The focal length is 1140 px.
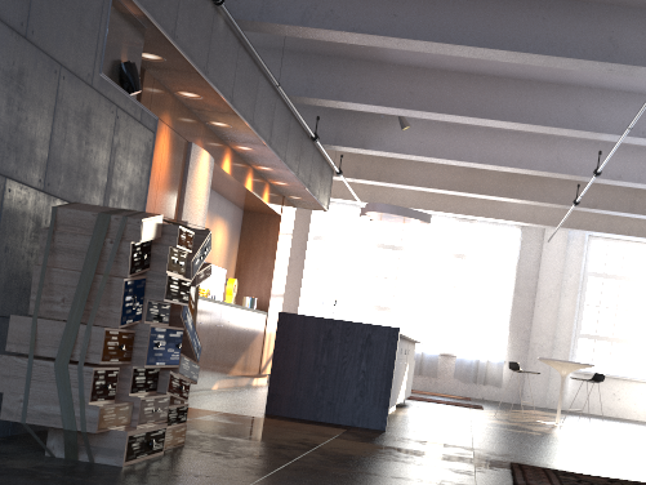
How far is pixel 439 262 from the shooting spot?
24245mm

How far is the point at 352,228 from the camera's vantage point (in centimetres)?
2455

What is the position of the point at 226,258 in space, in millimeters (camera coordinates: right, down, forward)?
(-1311, 229, 15702)

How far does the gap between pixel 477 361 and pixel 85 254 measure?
1872cm

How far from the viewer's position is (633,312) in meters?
23.9

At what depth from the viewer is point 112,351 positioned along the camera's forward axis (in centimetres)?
560

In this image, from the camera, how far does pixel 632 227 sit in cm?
2108

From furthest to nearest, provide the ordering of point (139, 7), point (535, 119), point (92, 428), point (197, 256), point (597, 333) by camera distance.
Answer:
point (597, 333), point (535, 119), point (139, 7), point (197, 256), point (92, 428)

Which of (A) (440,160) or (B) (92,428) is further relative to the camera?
(A) (440,160)

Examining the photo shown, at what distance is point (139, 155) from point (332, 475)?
2.81 m

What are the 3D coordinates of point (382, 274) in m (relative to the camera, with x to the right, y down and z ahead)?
(1.28, 0.68, 24.46)

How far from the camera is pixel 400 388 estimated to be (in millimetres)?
14039

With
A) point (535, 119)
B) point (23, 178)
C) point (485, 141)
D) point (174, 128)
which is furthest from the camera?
point (485, 141)

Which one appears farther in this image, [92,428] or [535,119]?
[535,119]

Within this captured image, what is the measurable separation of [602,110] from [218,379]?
18.0 feet

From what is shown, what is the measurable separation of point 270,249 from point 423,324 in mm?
8322

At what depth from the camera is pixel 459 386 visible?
2388cm

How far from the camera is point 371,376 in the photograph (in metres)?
10.5

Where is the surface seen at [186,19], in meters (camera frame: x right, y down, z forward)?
(-1.00, -1.63, 8.67)

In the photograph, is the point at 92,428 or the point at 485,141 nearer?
the point at 92,428

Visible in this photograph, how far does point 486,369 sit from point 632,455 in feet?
40.3

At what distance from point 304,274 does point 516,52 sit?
479 inches

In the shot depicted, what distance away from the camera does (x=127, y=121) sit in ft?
24.9
